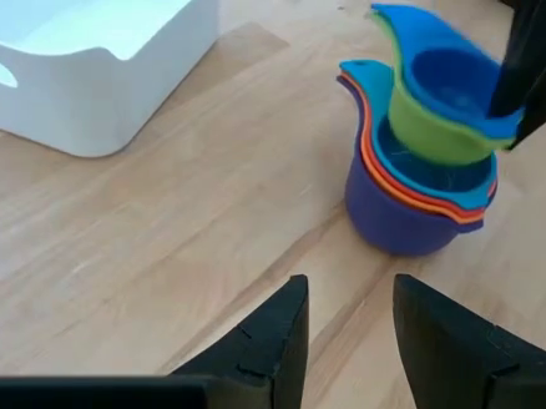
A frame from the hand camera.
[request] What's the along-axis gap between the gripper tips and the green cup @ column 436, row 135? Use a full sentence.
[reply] To be level with the green cup @ column 436, row 135, the gripper must still advance 9.8 cm.
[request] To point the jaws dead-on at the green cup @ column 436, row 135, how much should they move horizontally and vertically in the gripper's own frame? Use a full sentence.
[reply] The sideways and vertical offset from the gripper's axis to the green cup @ column 436, row 135 is 4.7 cm right and 3.2 cm up.
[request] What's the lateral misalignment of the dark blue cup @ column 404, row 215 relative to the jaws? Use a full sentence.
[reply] Measured left/right from the fingertips, the dark blue cup @ column 404, row 215 sits 3.7 cm right.
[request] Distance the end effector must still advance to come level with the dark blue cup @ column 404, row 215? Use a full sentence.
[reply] Moving straight along its axis, the tool tip reaches the level of the dark blue cup @ column 404, row 215 after 10.8 cm.
